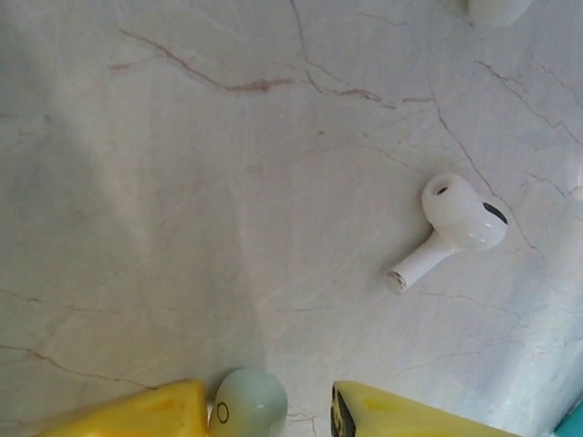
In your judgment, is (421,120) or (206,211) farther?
(421,120)

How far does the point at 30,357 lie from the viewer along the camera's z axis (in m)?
0.07

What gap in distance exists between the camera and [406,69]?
0.09 m

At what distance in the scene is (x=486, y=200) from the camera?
13.0 cm

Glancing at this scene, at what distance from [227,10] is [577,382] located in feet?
0.97

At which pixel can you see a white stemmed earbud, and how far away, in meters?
[455, 227], 0.108 meters

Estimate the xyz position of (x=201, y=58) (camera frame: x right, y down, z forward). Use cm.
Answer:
(-1.4, -2.4, 6.7)

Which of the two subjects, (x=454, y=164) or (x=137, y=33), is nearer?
(x=137, y=33)

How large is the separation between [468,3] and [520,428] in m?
0.22

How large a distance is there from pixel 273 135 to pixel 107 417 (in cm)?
5.6

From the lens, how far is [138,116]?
6.4 centimetres

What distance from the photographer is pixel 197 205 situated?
0.245 feet

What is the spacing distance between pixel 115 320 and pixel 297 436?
0.224ft

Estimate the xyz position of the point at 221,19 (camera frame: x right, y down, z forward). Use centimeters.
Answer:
(-1.1, -3.0, 6.7)

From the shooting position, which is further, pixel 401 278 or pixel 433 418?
pixel 401 278

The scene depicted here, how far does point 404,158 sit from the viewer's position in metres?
0.10

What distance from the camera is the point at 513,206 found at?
0.14 m

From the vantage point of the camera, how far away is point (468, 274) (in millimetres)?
140

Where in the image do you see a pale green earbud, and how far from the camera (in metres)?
(247, 419), 0.084 metres
